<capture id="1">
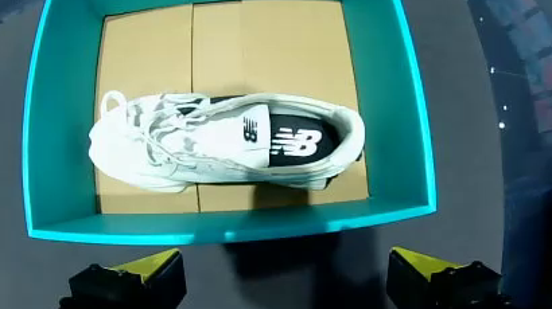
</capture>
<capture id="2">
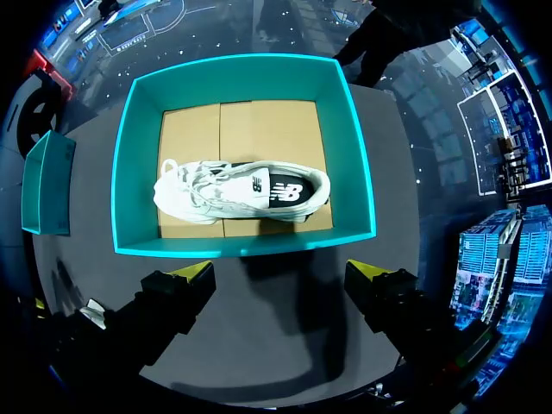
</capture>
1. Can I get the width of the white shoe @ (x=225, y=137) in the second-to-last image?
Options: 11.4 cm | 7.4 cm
7.4 cm
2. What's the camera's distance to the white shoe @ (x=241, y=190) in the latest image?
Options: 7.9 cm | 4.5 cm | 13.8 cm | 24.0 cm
24.0 cm
